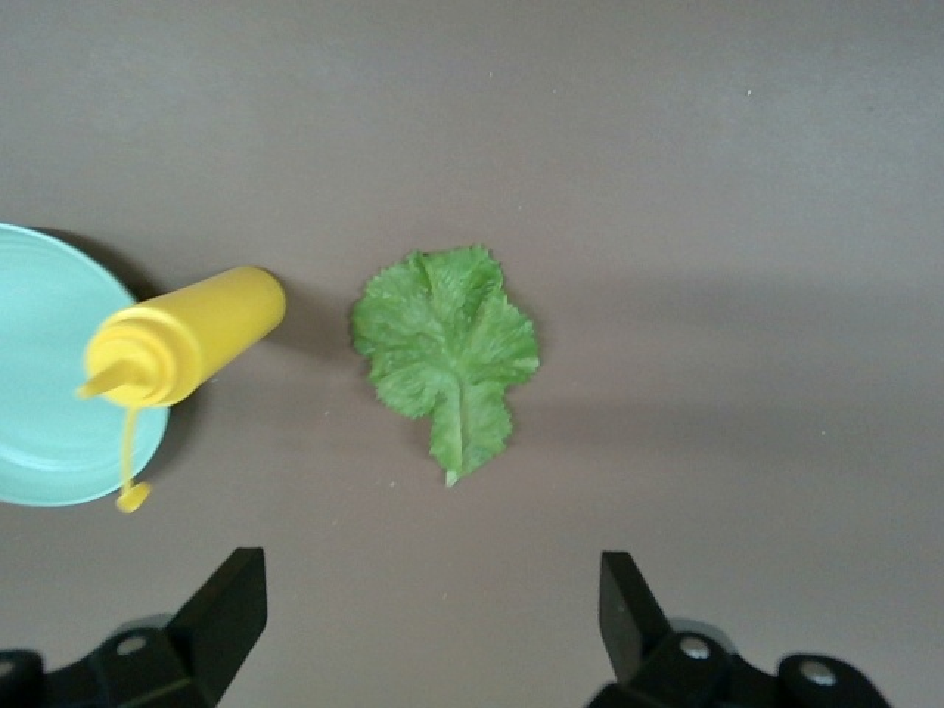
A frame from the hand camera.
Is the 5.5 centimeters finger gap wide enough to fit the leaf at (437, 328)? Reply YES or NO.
NO
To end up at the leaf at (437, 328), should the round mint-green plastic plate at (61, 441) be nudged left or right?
right
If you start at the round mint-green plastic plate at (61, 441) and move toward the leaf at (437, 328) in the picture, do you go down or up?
up
